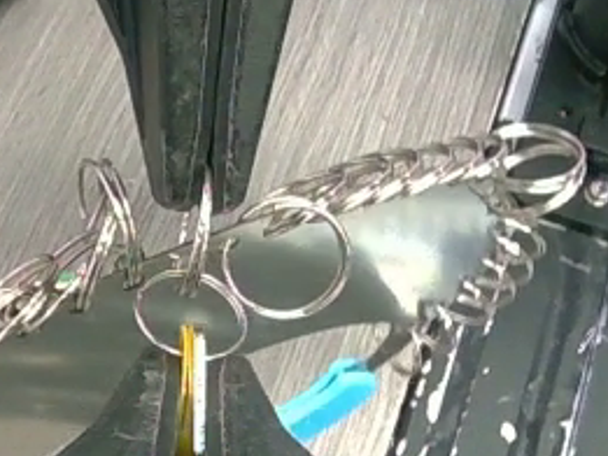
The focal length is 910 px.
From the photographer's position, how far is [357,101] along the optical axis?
412 mm

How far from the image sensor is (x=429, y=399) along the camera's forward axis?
355 mm

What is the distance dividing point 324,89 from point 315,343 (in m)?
0.121

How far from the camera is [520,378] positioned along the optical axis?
0.362 meters

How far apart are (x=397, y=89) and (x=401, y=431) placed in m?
0.155

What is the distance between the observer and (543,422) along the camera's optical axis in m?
0.355

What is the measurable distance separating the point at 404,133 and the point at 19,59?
17.4cm

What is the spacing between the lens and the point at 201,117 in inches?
5.52

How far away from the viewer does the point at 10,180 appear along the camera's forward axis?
0.376m

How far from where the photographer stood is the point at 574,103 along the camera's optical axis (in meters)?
0.413

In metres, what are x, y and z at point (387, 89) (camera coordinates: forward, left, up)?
(0.416, -0.036, 0.061)

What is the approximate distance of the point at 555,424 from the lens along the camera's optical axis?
355 millimetres

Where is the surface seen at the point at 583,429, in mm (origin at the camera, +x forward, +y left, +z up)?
(355, -105, -76)

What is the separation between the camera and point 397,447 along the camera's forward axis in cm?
34.5

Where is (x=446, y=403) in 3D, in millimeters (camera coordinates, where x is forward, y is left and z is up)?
(355, -54, -67)

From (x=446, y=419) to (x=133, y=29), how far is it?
0.239 metres
